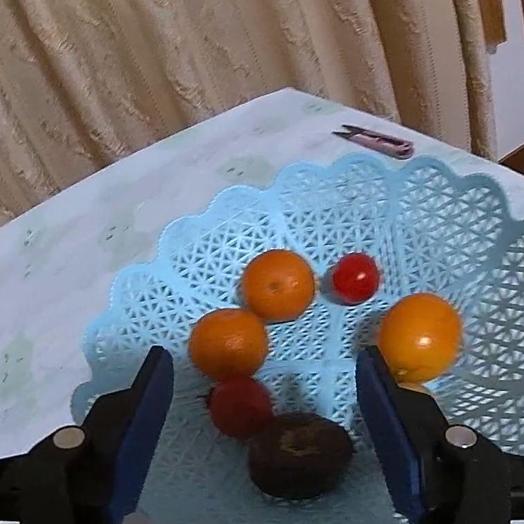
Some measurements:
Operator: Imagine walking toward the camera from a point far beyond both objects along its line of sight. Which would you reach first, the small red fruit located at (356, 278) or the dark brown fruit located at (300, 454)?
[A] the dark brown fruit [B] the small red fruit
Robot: [B] the small red fruit
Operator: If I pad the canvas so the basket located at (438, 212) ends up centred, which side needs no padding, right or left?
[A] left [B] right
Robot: [A] left
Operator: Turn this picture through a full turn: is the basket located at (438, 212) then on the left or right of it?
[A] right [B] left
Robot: [A] right
